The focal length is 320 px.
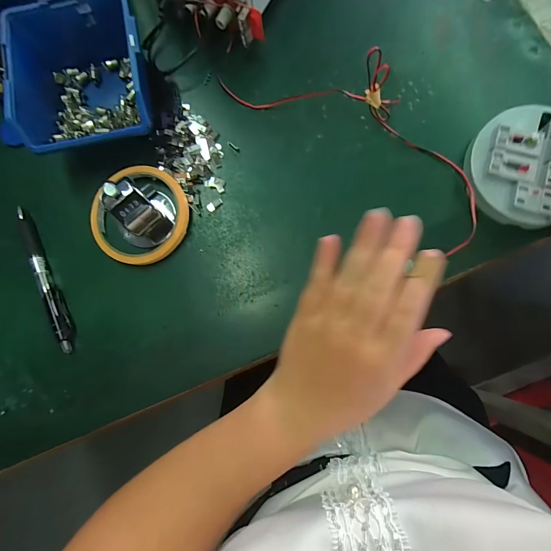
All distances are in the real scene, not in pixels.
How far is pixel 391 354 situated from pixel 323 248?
3.21 inches

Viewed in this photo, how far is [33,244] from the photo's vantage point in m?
0.31

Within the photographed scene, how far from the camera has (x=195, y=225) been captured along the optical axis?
30.5 cm

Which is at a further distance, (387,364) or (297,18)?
(297,18)

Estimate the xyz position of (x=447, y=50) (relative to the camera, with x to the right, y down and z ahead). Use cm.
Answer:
(16.5, -21.5, 31.3)

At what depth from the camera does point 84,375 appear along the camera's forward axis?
0.30 metres

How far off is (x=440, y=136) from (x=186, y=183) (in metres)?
0.24

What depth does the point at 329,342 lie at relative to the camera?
21.2cm

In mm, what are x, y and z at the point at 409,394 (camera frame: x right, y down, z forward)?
(149, 132, 356)

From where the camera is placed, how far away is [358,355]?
0.20 meters

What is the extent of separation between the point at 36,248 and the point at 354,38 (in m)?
0.37

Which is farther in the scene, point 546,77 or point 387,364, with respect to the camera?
point 546,77

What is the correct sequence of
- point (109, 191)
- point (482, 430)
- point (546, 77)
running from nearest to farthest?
point (109, 191), point (546, 77), point (482, 430)

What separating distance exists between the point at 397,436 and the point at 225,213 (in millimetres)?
269

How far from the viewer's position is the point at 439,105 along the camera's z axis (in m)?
0.30

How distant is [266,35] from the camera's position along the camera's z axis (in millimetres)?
335

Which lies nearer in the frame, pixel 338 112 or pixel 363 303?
pixel 363 303

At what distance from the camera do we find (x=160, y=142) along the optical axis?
317 millimetres

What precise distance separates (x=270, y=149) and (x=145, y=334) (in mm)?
216

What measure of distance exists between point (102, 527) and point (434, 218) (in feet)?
1.19

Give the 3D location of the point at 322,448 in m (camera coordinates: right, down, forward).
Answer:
(0.046, 0.170, 0.317)

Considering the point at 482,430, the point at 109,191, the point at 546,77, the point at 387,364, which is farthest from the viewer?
the point at 482,430

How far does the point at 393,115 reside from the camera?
0.31m
